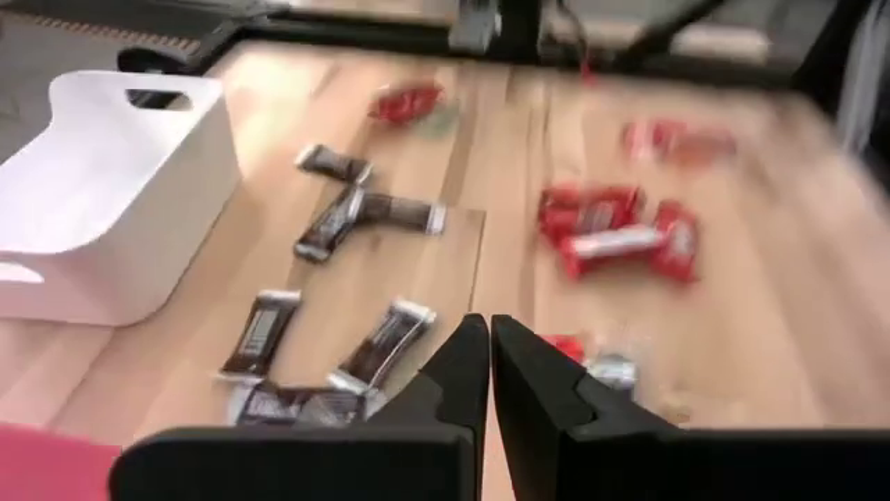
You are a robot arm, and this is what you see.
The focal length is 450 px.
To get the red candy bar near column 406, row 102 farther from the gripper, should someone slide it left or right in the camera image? left
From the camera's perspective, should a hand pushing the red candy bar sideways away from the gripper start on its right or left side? right
